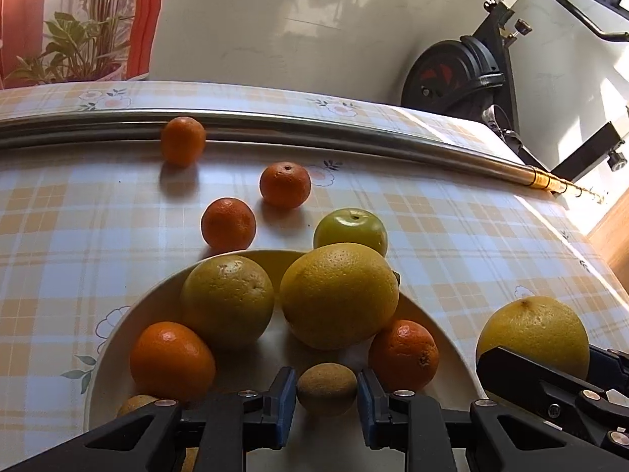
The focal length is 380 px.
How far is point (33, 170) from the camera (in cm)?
22.6
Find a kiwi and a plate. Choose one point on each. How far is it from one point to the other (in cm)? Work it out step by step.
Kiwi: pixel (326, 386), depth ≈ 13.4 cm
Plate: pixel (326, 450), depth ≈ 17.4 cm
Difference in the image plane ≈ 4.4 cm
Depth difference = 17.4 - 13.4 = 4.0 cm
Distance = √(difference in the image plane² + depth difference²) = √(4.4² + 4.0²) = 5.9 cm
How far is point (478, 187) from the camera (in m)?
0.410
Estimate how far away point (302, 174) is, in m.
0.267
